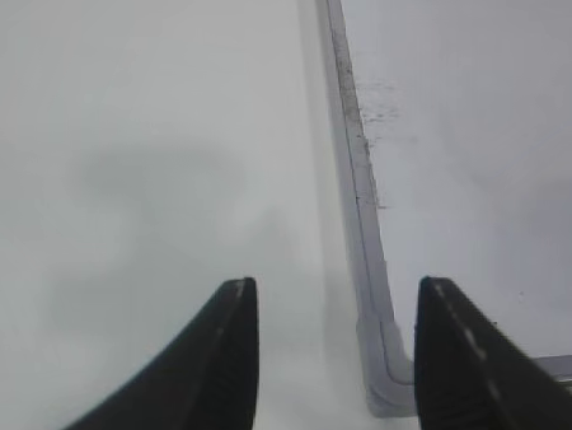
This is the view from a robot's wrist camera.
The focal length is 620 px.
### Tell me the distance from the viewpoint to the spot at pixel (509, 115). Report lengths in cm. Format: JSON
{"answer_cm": 39.7}

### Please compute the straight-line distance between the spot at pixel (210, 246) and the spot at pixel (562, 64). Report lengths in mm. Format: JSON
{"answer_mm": 272}

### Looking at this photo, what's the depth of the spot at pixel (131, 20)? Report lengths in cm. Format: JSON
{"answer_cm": 47.4}

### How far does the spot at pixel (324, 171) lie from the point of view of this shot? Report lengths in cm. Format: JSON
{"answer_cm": 38.9}

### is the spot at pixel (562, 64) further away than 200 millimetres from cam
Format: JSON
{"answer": true}

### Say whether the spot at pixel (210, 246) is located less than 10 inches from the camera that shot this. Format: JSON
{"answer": false}

